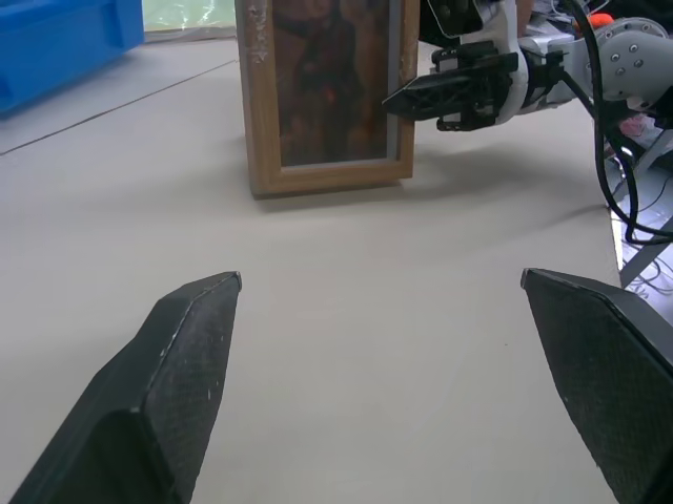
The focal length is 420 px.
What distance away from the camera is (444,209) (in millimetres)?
306

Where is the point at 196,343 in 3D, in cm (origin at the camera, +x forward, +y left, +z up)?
(7.3, 2.5, -1.6)

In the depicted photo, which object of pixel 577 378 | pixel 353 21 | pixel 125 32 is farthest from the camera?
pixel 125 32

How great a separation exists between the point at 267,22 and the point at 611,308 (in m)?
0.241

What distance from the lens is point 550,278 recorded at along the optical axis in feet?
0.294

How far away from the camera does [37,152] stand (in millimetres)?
302

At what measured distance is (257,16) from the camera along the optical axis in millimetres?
239

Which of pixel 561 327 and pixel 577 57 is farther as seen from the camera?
pixel 577 57

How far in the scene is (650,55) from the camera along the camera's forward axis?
0.286m

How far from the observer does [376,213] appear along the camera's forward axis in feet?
0.956

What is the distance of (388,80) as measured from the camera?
11.08 inches

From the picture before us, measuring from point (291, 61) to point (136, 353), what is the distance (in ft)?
0.778

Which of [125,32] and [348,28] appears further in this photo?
[125,32]

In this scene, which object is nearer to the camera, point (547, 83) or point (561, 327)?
point (561, 327)

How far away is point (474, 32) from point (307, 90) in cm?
11.9

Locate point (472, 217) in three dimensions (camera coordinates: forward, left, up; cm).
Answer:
(30.3, -9.9, 2.6)

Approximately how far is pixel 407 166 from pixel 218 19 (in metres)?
0.380

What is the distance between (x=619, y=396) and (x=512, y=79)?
0.850ft

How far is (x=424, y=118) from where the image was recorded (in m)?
0.285

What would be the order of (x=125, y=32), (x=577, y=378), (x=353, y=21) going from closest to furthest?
(x=577, y=378) < (x=353, y=21) < (x=125, y=32)

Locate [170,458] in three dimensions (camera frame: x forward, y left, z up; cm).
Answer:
(6.2, 2.5, -3.1)

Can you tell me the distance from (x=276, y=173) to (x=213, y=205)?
46mm

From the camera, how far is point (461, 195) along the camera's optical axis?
1.050ft
